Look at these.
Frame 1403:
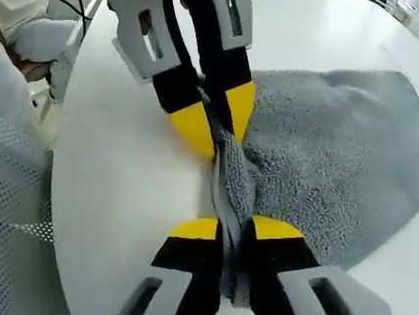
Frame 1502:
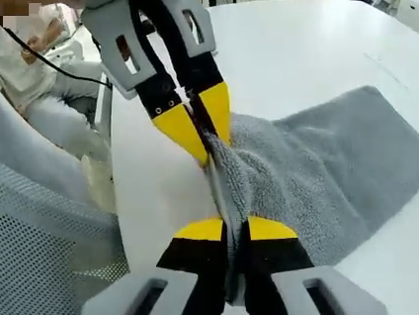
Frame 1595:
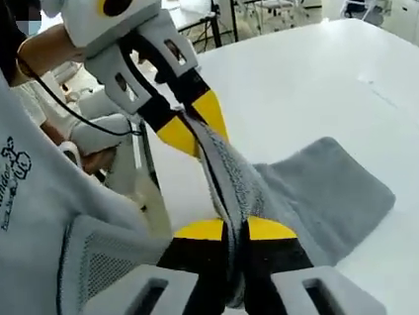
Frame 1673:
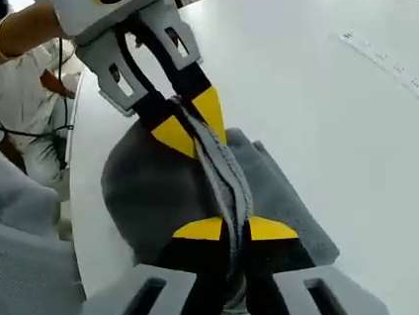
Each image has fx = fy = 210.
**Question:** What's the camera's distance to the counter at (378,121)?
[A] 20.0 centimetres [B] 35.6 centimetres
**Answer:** [A]

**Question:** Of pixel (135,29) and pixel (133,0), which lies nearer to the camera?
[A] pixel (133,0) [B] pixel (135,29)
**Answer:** [A]

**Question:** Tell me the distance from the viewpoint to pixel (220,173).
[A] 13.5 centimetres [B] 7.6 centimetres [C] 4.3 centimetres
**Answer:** [A]

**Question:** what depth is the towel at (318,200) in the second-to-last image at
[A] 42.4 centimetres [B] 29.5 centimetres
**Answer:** [B]

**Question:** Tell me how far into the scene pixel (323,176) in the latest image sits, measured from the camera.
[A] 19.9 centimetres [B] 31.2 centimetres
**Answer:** [A]

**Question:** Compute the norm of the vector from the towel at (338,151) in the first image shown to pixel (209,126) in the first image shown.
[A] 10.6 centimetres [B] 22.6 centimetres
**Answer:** [A]

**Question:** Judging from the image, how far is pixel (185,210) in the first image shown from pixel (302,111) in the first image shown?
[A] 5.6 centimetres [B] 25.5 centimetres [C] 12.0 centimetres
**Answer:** [C]

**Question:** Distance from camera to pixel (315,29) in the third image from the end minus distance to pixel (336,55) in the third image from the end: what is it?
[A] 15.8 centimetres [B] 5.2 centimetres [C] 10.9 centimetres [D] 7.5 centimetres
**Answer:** [D]

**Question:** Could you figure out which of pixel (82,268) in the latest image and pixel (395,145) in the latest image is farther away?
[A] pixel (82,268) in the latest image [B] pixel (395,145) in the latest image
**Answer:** [A]

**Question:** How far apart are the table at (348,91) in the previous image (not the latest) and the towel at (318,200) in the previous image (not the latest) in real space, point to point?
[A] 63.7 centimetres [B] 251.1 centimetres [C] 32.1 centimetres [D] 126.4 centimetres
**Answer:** [C]

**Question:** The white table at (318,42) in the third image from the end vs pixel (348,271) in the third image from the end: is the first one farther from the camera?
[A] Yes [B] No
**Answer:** [A]

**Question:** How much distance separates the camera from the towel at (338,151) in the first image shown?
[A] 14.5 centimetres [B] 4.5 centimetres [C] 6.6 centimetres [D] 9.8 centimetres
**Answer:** [A]

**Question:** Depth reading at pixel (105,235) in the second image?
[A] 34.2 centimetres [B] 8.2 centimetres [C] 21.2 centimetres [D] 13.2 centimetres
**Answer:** [C]

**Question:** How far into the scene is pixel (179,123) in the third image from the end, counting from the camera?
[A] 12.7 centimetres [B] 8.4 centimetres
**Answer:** [A]

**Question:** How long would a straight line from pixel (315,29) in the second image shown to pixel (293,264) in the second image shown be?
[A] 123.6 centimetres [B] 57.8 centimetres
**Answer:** [B]

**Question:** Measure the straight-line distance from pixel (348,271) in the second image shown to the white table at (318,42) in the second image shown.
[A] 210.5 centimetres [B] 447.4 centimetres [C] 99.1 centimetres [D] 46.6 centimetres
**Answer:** [D]

